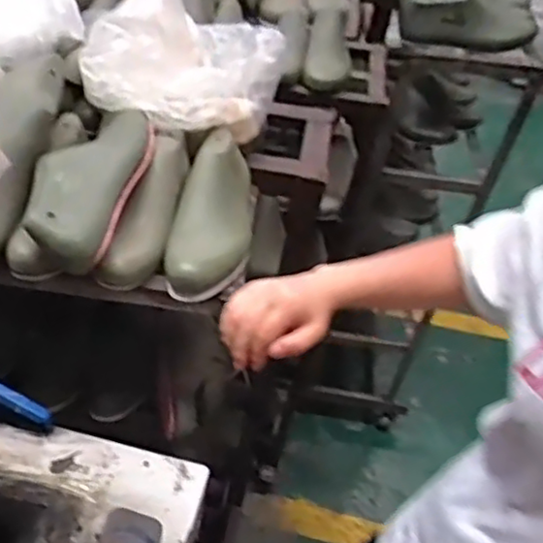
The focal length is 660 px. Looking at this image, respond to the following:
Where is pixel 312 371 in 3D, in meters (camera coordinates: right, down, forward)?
(0.118, 0.302, 2.012)

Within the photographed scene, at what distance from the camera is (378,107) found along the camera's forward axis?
1.30 meters

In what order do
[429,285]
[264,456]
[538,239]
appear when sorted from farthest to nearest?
[264,456] → [429,285] → [538,239]

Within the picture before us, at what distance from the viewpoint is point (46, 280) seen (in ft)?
2.38

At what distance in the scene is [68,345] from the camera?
102.8cm

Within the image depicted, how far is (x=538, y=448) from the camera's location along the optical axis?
0.58 m

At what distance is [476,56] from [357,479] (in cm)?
113.6

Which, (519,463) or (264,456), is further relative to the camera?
(264,456)

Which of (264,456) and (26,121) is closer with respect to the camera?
(26,121)

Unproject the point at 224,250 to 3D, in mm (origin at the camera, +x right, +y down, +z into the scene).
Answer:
(-55, -22, 767)

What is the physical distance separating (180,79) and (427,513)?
2.014 ft

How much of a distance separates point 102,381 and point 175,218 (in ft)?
1.14

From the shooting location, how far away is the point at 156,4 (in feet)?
3.00

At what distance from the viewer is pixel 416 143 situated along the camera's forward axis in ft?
6.08

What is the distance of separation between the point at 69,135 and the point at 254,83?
281mm

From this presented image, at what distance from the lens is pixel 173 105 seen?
0.87m

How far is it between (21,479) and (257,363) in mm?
319

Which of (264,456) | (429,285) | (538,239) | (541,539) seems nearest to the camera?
(541,539)

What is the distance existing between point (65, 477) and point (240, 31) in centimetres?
67.4

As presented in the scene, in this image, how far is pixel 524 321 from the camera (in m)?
0.65

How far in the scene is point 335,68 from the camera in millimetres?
1330

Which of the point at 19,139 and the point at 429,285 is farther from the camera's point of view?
the point at 429,285

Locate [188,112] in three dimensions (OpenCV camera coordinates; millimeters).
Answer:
(-108, -193, 869)
